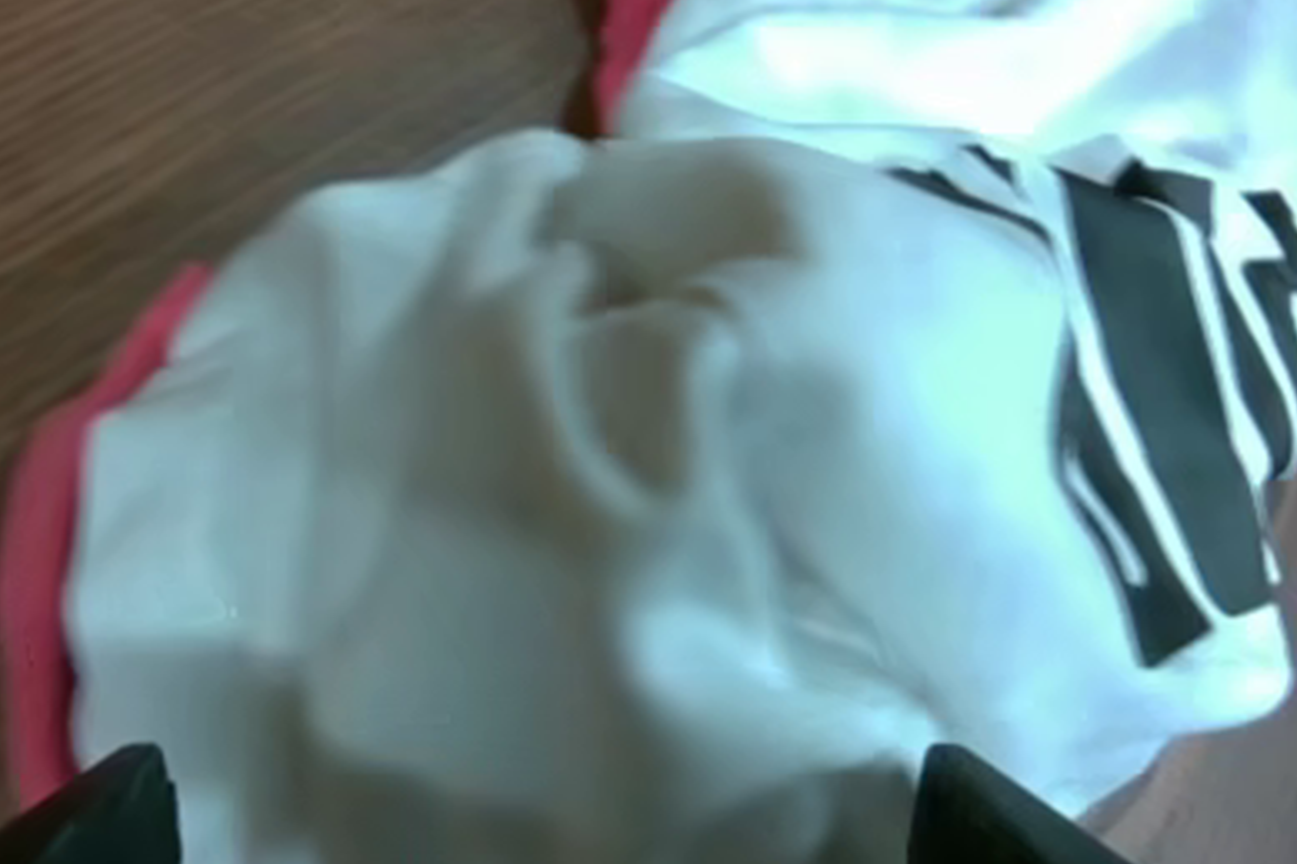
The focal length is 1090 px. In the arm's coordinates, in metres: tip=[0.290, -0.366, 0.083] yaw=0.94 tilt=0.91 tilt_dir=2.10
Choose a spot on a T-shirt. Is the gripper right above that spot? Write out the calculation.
T-shirt: pixel (588, 485)
Where the gripper would land: (492, 800)
Gap right in the image ≈ 0.005 m
Gap up in the image ≈ 0.029 m
Image right, in the arm's axes = (cos(yaw), sin(yaw)) = (cos(0.94), sin(0.94)) = (0.590, 0.808)
Image up, in the arm's axes = (-sin(yaw), cos(yaw)) = (-0.808, 0.590)
Move = gap right × image right + gap up × image up = 0.005 × (0.590, 0.808) + 0.029 × (-0.808, 0.590) = (-0.020, 0.021) m
New position = tip + move = (0.290, -0.366) + (-0.020, 0.021) = (0.270, -0.345) m
Distance to move = √((-0.020)² + 0.021²) = 0.029 m
Lined up (within 0.02 m)? 0.029 ≥ 0.02, so no
